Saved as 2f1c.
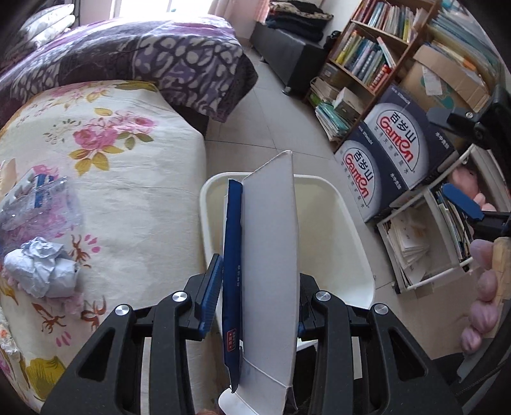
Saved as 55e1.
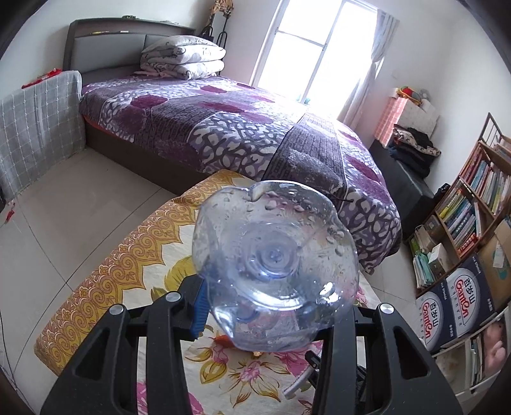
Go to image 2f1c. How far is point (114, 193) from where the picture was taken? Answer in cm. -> 19.0
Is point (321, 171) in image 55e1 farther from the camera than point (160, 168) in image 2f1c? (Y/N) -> Y.
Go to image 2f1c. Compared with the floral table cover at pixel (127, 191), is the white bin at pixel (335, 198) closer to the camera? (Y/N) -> N.
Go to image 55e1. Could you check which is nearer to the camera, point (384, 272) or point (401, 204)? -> point (384, 272)
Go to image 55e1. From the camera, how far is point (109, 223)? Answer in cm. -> 61.9
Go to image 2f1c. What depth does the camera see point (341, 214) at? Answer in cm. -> 29.3
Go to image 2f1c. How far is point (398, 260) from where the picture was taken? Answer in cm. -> 56.8
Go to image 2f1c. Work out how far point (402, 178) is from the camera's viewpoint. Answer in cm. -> 53.0
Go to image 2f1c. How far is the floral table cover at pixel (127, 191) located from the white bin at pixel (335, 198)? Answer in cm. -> 30.3
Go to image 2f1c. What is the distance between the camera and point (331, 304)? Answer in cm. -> 7.2
